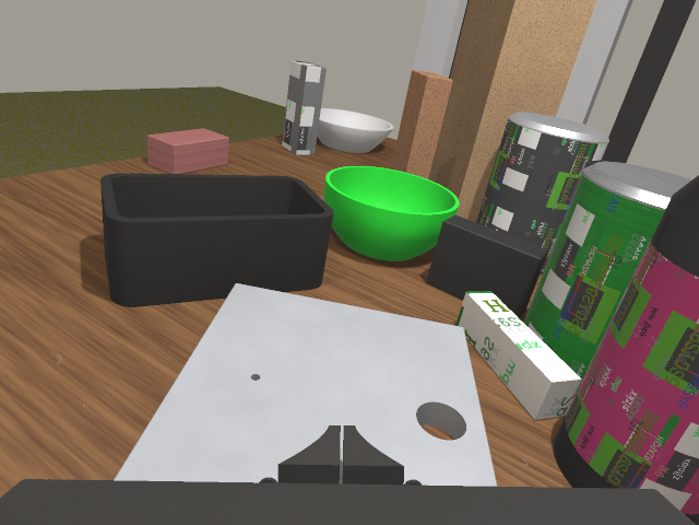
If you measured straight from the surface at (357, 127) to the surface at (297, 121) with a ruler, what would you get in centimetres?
15 cm
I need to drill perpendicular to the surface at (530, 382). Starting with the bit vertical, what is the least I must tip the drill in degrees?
90°
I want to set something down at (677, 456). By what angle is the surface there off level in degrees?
90°
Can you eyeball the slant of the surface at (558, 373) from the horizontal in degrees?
1°
